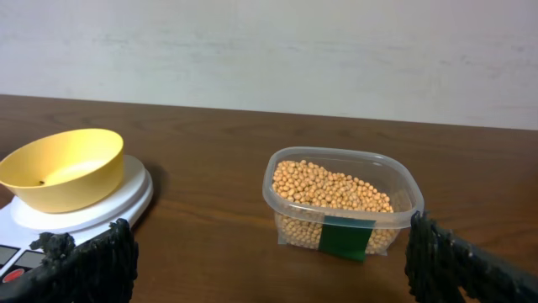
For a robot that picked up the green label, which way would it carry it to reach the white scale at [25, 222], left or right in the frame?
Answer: Left
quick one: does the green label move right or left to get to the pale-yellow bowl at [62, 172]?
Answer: Left
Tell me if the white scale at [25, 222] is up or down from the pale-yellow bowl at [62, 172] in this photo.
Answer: Down
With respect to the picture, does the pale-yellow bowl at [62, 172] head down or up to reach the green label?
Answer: Down
